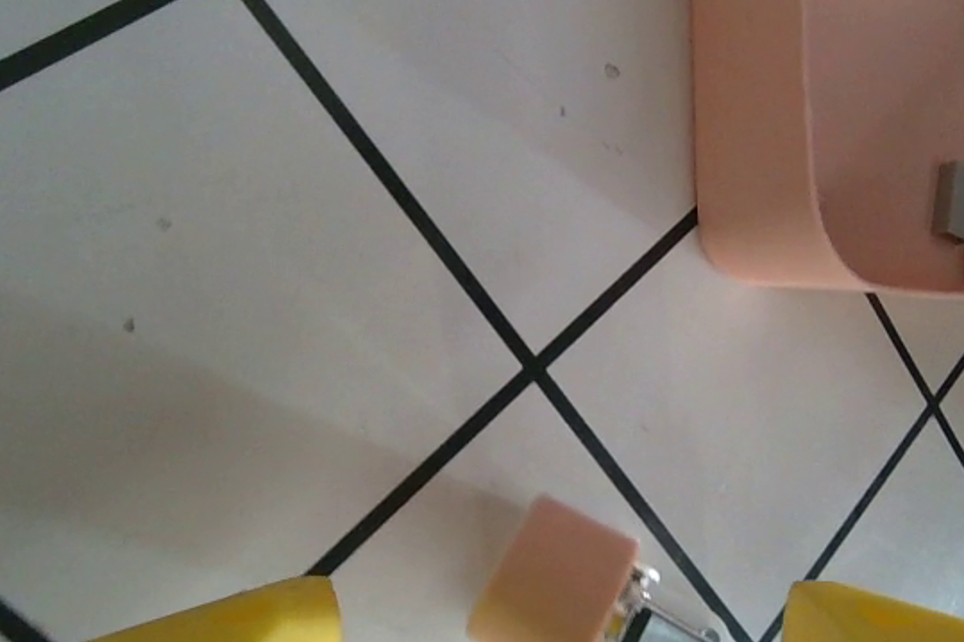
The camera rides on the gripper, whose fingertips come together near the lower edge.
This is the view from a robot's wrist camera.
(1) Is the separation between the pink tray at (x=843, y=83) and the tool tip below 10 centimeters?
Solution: nope
